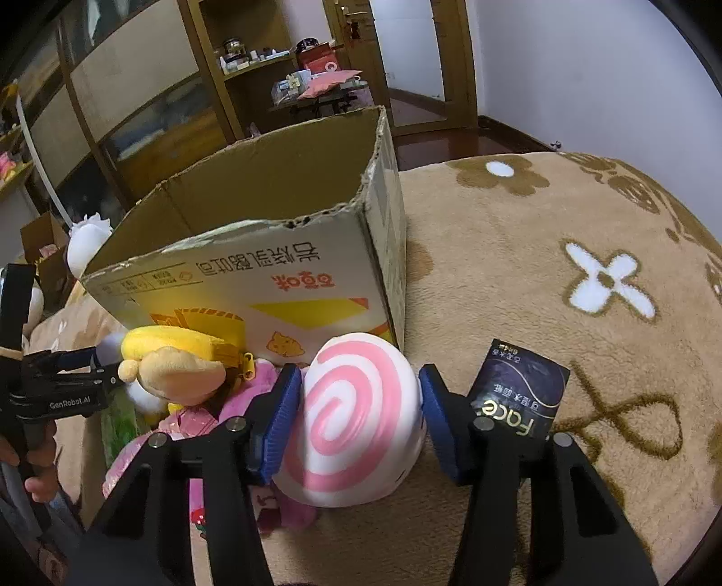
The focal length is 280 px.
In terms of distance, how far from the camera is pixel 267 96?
3.261 feet

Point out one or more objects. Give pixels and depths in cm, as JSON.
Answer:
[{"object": "flowered rug", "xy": [564, 280], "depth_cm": 16.1}, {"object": "pink-and-white swirl plush", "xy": [357, 424], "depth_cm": 9.2}]

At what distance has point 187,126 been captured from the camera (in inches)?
35.09

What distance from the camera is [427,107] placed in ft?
4.997

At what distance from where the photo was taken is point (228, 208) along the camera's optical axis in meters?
0.241

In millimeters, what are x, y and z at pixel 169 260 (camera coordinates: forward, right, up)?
(100, -83, 17)

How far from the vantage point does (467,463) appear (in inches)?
2.46

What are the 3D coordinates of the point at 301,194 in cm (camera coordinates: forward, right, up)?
(22.4, -5.0, 9.0)

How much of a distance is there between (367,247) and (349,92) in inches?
40.26

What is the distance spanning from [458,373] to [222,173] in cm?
24.4

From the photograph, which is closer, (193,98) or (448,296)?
(448,296)

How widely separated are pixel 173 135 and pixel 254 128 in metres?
0.405

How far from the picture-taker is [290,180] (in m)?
0.213

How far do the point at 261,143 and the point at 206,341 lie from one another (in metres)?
0.159

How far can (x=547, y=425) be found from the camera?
0.094 meters

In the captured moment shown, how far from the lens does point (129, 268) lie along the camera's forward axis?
107 millimetres

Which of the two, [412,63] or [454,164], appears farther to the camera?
[412,63]

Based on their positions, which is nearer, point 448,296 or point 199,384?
point 199,384
